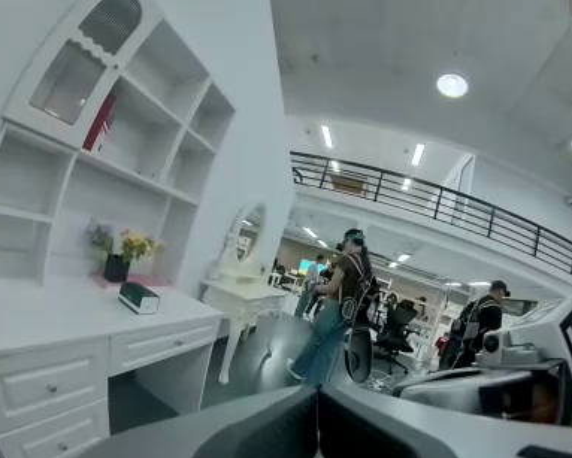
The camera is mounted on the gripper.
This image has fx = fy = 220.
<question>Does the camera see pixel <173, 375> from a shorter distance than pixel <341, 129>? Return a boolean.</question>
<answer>True</answer>
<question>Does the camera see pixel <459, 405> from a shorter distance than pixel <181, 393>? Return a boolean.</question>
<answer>True</answer>
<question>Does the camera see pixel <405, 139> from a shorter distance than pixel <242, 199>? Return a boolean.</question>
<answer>False</answer>
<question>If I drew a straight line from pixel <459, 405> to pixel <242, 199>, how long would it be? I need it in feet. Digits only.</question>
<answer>6.8</answer>
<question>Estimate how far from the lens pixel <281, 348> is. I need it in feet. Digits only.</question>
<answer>8.7</answer>
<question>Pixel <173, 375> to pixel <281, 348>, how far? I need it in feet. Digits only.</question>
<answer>5.9</answer>
